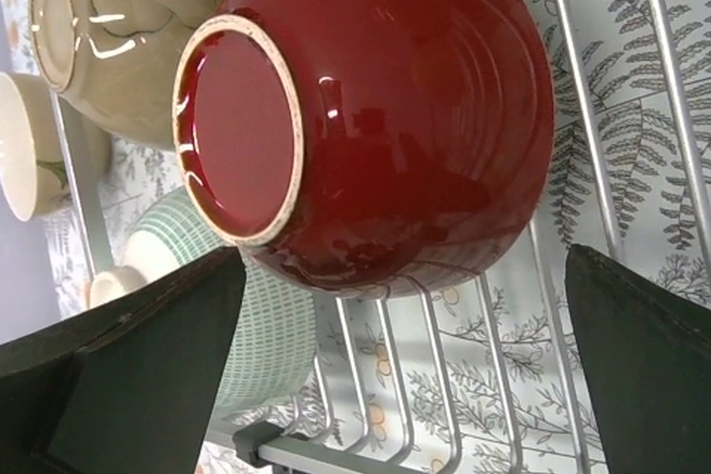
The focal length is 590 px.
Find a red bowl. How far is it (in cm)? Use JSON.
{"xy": [364, 94], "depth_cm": 13.1}
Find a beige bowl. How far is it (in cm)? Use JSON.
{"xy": [27, 150], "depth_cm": 42.2}
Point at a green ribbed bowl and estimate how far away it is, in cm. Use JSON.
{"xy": [267, 369], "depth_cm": 22.1}
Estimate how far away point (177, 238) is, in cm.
23.3
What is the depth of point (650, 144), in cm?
18.3
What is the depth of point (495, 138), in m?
0.144
